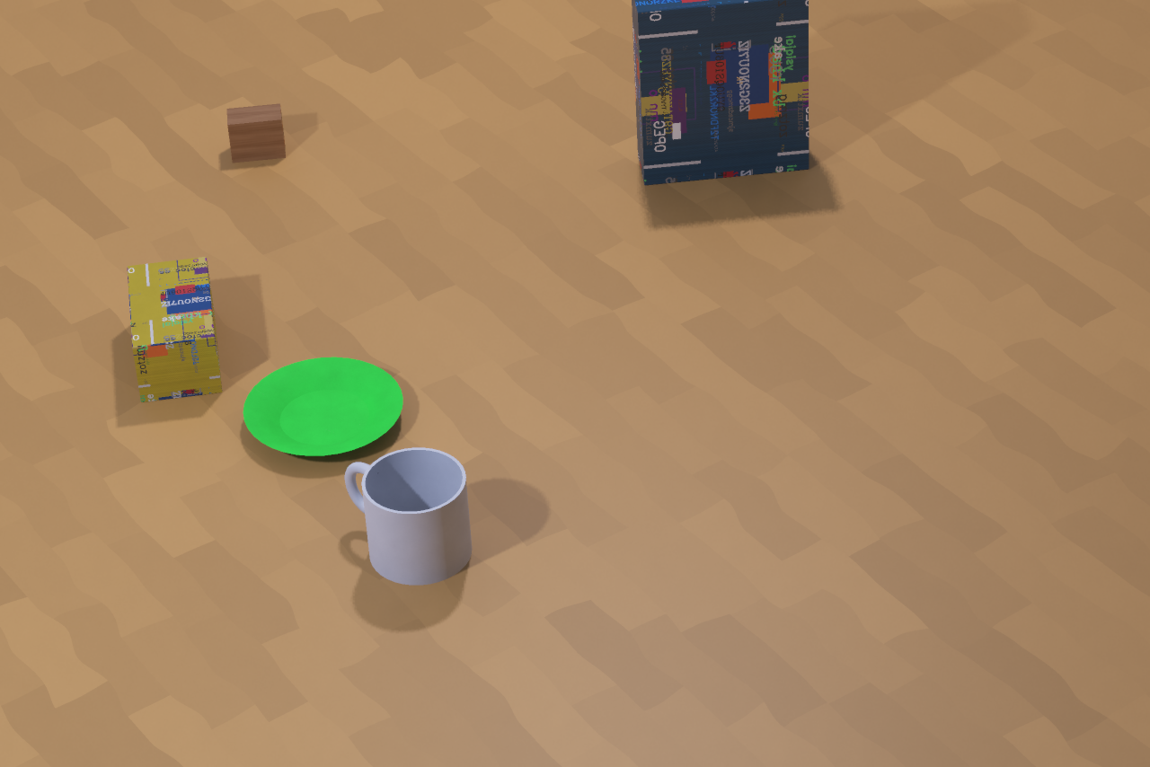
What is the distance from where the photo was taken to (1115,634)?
2805 mm

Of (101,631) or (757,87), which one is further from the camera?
(757,87)

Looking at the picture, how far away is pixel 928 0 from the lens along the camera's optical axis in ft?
11.910

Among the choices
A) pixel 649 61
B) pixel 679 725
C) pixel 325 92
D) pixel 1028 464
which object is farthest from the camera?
pixel 325 92

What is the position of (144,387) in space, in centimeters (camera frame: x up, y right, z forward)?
(-0.4, -40.4, 311.1)

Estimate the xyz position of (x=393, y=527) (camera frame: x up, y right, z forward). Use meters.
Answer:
(-0.124, -0.157, 2.861)

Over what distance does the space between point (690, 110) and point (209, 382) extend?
1.873 feet

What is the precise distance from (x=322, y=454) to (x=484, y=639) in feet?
0.932

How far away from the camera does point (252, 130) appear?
341.6 cm

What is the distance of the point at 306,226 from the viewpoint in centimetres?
334.0

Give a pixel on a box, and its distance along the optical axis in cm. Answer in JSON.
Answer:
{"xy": [173, 330], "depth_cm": 309.9}

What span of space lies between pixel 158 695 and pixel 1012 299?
0.931m

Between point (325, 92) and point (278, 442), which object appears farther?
point (325, 92)

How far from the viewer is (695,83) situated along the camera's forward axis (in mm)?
3302

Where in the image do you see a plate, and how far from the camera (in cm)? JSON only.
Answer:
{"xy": [322, 406], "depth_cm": 309.8}

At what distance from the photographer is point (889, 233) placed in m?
3.284

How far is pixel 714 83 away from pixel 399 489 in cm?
61.2

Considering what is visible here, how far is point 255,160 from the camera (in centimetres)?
343.9

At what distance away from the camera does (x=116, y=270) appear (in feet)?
10.807
